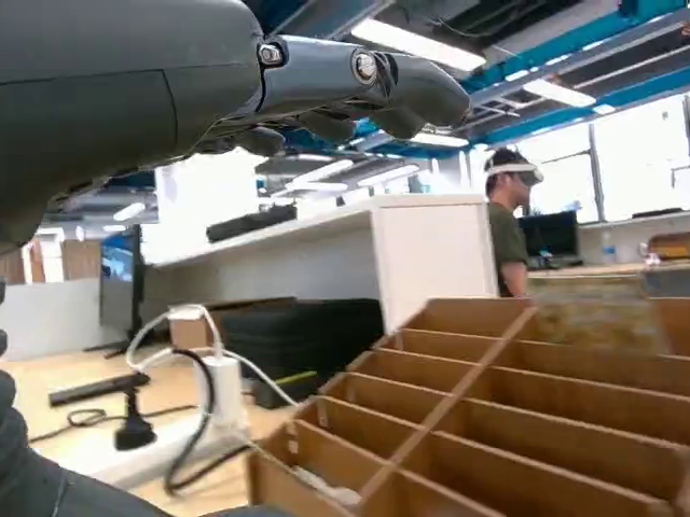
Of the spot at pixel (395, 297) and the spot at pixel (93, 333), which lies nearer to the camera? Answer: The spot at pixel (395, 297).
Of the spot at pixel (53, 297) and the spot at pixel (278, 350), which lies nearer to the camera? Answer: The spot at pixel (278, 350).
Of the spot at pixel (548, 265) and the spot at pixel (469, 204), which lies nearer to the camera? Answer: The spot at pixel (469, 204).
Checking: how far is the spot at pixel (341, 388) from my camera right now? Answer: About 12.5 inches.
